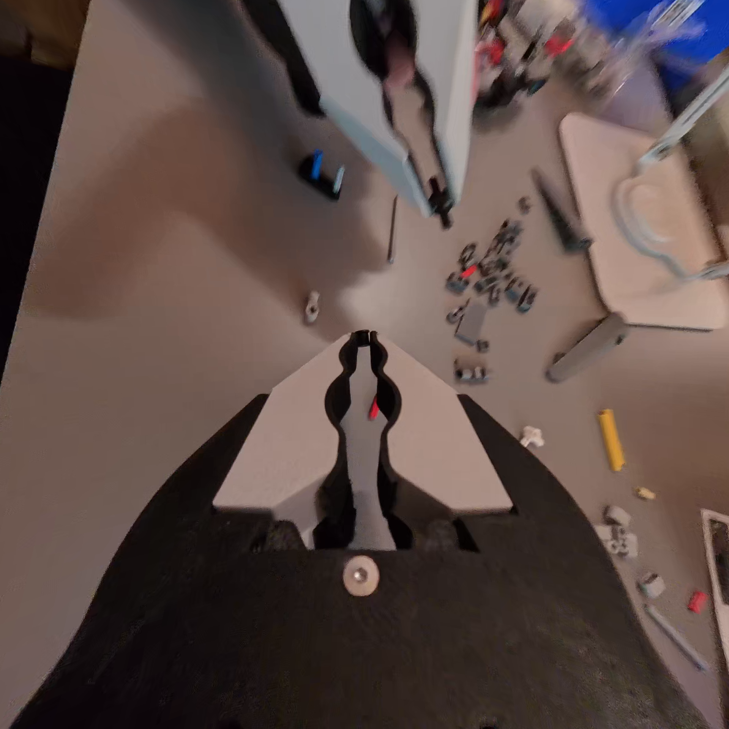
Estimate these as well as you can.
Tell me whether pixel (689, 234) is closer to the camera than pixel (388, 378).
No.

What's the depth to pixel (350, 257)? (in centimeters) Round it. Answer in a sentence.
Looking through the camera, pixel (350, 257) is about 21 centimetres away.

Tell me: pixel (85, 595) or pixel (530, 264), which is nearer the camera? Answer in a sentence.
Comparing how far pixel (85, 595) and pixel (530, 264) are from the camera, the nearer is pixel (85, 595).

What's the distance to pixel (203, 38) from the camera position? (in centimeters) Round it. Answer in a sentence.
The distance between the lens and pixel (203, 38) is 21 centimetres.

Please tell me the depth of pixel (217, 166) as seen from the camera. (in centimeters) Round it. Answer in a sentence.
Relative to the camera, pixel (217, 166) sits at a depth of 19 centimetres.

